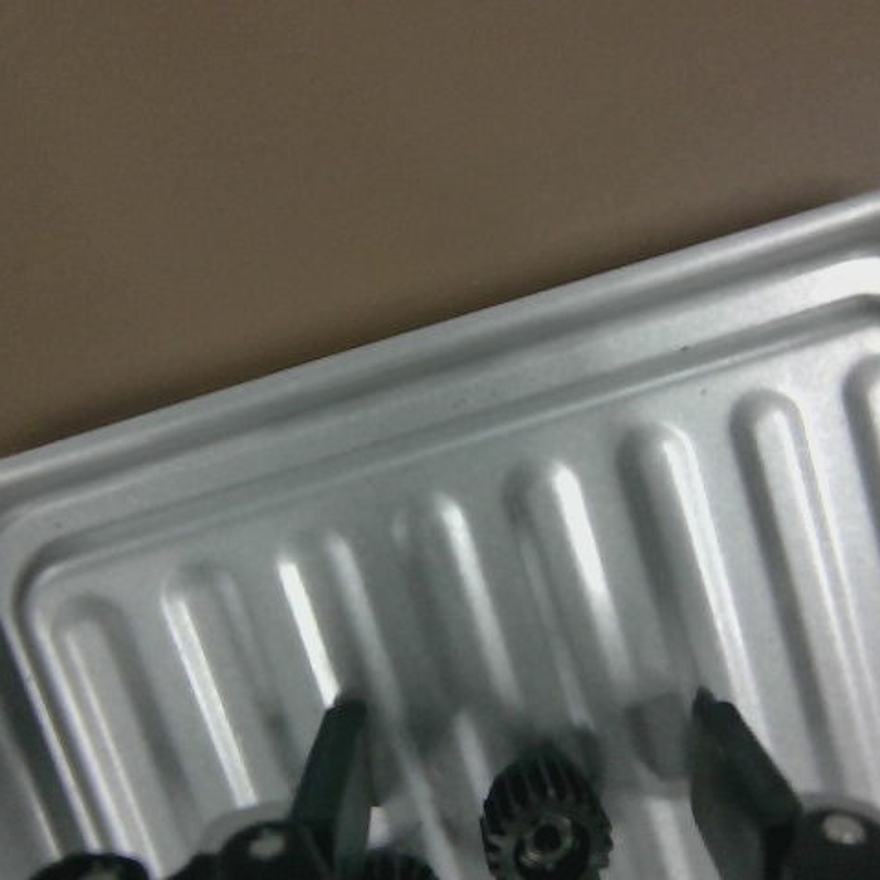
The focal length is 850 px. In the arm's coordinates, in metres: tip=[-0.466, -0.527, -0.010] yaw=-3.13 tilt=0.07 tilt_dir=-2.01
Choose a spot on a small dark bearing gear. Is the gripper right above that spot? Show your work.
Small dark bearing gear: at (547, 831)
Going straight down, the gripper lands at: (530, 746)
Offset right in the image ~ 0.001 m
Offset up in the image ~ -0.009 m
Image right, in the arm's axes = (cos(yaw), sin(yaw)) = (cos(-3.13), sin(-3.13)) = (-1.000, -0.012)
Image up, in the arm's axes = (-sin(yaw), cos(yaw)) = (0.012, -1.000)
Move = offset right * image right + offset up * image up = 0.001 * (-1.000, -0.012) + (-0.009) * (0.012, -1.000) = (-0.001, 0.009) m
Target = tip + move = (-0.466, -0.527) + (-0.001, 0.009) = (-0.467, -0.518) m
Distance to move = sqrt((-0.001)**2 + 0.009**2) = 0.009 m
Lined up (within 0.02 m)? 0.009 < 0.02, so yes
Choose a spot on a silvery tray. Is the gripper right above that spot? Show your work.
Silvery tray: at (429, 406)
Going straight down, the gripper lands at: (530, 746)
Offset right in the image ~ -0.017 m
Offset up in the image ~ 0.064 m
Image right, in the arm's axes = (cos(yaw), sin(yaw)) = (cos(-3.13), sin(-3.13)) = (-1.000, -0.012)
Image up, in the arm's axes = (-sin(yaw), cos(yaw)) = (0.012, -1.000)
Move = offset right * image right + offset up * image up = -0.017 * (-1.000, -0.012) + 0.064 * (0.012, -1.000) = (0.018, -0.064) m
Target = tip + move = (-0.466, -0.527) + (0.018, -0.064) = (-0.448, -0.591) m
Distance to move = sqrt(0.018**2 + (-0.064)**2) = 0.066 m
Lined up (within 0.02 m)? 0.066 >= 0.02, so no
